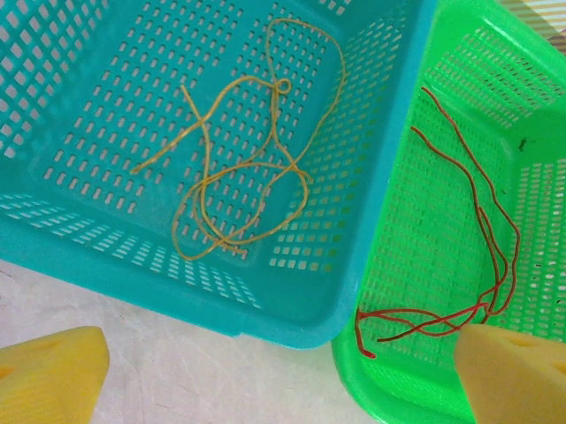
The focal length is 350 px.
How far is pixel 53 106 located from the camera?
0.822 feet

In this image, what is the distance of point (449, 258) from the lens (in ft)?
1.24

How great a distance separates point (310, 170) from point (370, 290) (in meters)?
0.13

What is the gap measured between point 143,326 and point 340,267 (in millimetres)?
158

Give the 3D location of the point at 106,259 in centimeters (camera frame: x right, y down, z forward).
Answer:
(-8.5, 2.3, 17.1)

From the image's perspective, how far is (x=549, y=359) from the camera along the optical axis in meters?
0.07

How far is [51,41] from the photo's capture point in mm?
230

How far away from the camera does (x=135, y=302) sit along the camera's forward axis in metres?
0.17

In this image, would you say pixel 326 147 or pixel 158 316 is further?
pixel 326 147

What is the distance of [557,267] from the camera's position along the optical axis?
364 mm

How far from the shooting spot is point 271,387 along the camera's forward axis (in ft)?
0.96

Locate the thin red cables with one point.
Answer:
[478,208]

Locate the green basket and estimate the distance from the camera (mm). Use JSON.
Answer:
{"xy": [460, 53], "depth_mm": 355}

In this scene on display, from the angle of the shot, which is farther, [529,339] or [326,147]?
[326,147]

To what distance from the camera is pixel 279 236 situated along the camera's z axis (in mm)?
302

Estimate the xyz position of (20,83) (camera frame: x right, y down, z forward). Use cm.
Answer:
(-16.0, -8.1, 21.4)

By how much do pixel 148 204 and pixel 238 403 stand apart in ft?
0.58

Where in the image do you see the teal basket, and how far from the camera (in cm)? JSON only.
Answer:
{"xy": [177, 283], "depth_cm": 18.0}

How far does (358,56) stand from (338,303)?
0.24m

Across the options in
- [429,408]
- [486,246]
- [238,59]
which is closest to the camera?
[429,408]
